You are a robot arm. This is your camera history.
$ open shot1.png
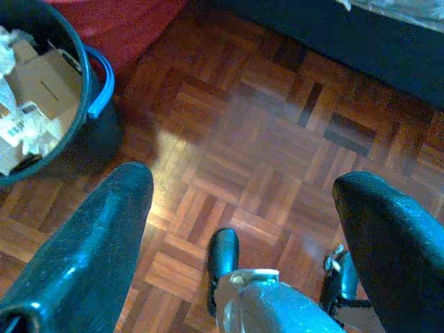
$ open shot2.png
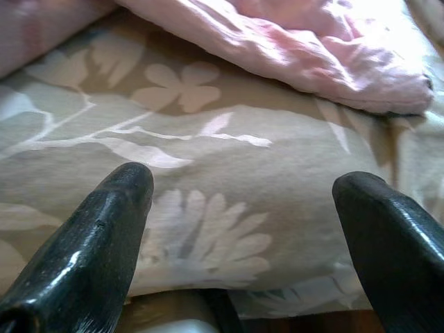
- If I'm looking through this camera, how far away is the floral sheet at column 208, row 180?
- roughly 149 millimetres
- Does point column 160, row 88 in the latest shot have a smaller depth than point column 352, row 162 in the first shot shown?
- yes
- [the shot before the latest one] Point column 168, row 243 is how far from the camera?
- roughly 649 millimetres
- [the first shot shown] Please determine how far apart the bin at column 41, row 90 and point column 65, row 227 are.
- roughly 502 millimetres
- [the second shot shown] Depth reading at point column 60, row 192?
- roughly 131 millimetres
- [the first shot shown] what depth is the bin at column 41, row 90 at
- roughly 462 millimetres
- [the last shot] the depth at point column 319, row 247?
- roughly 160 millimetres
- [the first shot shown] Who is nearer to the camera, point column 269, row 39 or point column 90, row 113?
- point column 90, row 113
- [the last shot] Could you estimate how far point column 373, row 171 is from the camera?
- roughly 171 millimetres
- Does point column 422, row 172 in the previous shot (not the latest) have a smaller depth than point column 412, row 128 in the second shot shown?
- no
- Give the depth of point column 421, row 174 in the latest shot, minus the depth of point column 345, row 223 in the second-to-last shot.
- 81 millimetres
